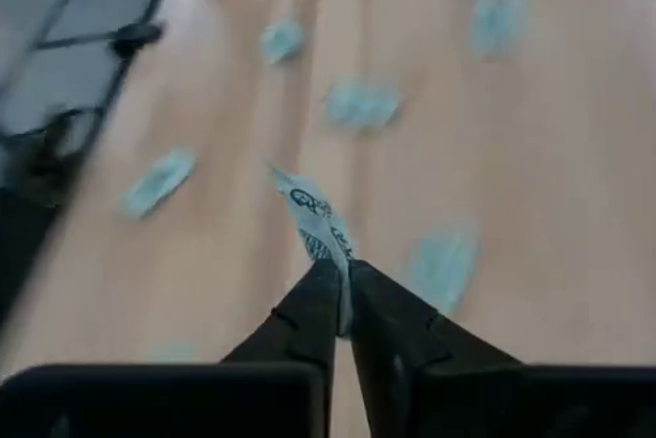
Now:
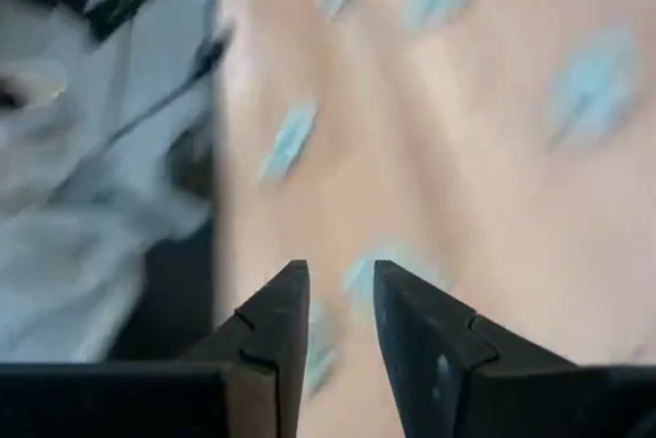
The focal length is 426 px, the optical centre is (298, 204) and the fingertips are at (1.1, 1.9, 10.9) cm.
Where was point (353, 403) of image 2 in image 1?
out of view
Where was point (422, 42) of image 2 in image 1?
[328, 139]
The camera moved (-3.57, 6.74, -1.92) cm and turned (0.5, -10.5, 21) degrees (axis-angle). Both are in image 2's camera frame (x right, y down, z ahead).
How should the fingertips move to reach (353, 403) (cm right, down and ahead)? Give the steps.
In image 1: out of view, so can't triangulate
Depth ~ 24.1 cm
Right of the camera = (x - centre x) * depth / focal length = (353 - 298) * 24.1 / 426 = 3.1 cm
Down from the camera = (y - centre y) * depth / focal length = (403 - 204) * 24.1 / 426 = 11.3 cm
From the fingertips = (right, down, depth) - fingertips = (3.1, 11.3, 24.1) - (1.1, 1.9, 10.9) = (2.0, 9.4, 13.2) cm
Between the fingers? no
